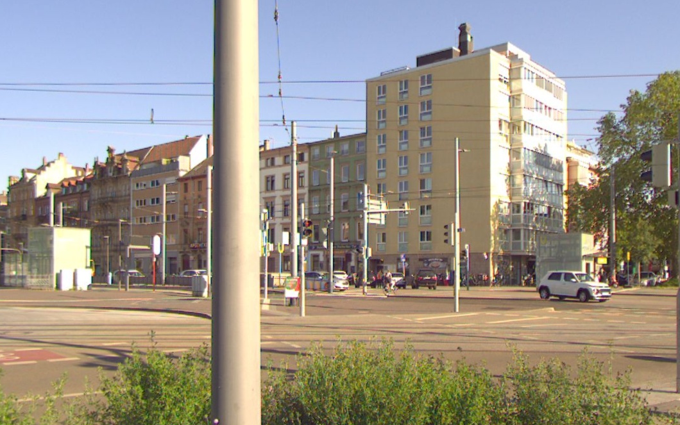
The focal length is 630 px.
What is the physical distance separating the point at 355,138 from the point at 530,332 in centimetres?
6209

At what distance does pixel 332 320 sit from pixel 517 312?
682cm

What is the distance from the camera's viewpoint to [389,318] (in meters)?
18.1

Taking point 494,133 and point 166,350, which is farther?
point 494,133

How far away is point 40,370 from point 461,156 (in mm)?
59803

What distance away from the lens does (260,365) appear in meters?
9.75

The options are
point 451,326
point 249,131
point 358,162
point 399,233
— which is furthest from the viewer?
point 358,162

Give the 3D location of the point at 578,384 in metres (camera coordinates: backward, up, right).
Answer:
(-8.49, -2.25, 3.24)

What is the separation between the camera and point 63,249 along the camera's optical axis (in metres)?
43.2

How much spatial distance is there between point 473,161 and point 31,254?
137ft

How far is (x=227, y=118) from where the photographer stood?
11.7 feet

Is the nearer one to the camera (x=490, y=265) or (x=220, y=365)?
(x=220, y=365)

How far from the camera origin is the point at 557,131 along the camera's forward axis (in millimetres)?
75210

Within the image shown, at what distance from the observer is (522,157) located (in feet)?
221

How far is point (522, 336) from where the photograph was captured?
13829 millimetres

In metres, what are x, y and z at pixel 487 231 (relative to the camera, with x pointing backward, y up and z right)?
(-63.51, -1.90, 14.69)

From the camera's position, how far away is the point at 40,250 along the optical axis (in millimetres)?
42893

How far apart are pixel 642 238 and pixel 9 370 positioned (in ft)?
187

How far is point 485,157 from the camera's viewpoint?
64039mm

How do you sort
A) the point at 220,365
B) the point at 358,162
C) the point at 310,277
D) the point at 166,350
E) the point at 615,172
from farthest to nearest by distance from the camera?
the point at 358,162 > the point at 615,172 > the point at 310,277 > the point at 220,365 > the point at 166,350

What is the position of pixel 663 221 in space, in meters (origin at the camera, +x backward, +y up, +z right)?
(-59.78, -0.84, 30.10)

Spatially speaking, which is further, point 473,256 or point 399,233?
point 399,233

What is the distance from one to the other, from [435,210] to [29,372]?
60.2 m
